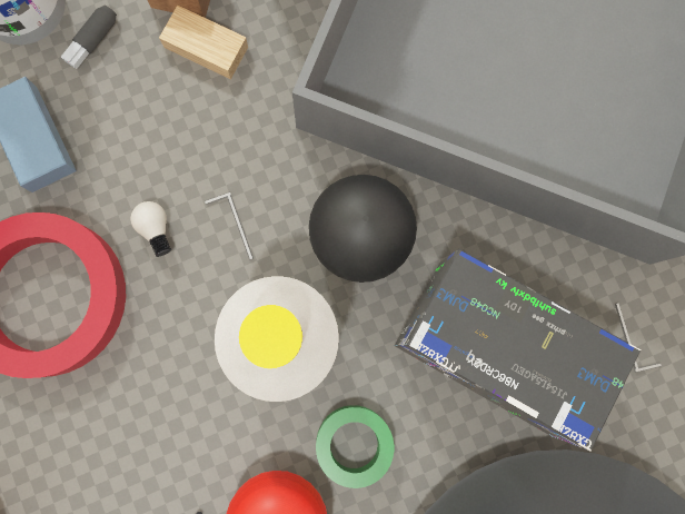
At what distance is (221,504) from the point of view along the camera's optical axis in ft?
1.55

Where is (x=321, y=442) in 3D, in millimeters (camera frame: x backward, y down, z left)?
(-462, 119, 13)

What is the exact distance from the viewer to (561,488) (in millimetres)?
469

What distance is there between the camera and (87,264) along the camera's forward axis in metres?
0.47

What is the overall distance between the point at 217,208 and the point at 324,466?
0.19 m

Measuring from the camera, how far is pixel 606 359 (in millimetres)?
422

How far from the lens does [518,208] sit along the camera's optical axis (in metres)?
0.49

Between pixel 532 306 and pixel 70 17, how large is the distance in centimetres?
38.5

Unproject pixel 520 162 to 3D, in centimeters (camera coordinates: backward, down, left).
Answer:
(-50.7, -6.7, -12.6)

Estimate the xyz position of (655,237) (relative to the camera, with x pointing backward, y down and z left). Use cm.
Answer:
(-44.3, -1.2, -19.2)

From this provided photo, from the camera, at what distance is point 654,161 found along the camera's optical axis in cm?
51.0

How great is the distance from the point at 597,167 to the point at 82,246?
1.181 ft

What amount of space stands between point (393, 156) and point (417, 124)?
1.55 inches

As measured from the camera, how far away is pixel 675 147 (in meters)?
0.51

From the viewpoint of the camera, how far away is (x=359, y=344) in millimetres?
490

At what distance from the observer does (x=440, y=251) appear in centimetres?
50.0

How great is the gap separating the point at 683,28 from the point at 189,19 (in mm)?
358
